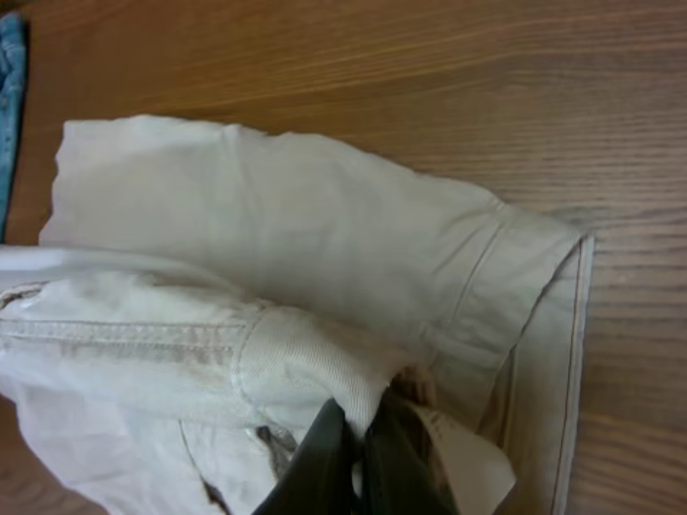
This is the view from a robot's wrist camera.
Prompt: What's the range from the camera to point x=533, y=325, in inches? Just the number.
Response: 11.0

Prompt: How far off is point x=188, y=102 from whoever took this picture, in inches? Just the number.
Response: 17.1

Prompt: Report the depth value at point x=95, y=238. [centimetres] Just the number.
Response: 47.3

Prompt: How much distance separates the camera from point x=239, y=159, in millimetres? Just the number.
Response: 395

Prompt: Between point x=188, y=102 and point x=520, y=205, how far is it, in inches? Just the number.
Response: 12.4

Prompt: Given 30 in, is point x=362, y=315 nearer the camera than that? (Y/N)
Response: Y

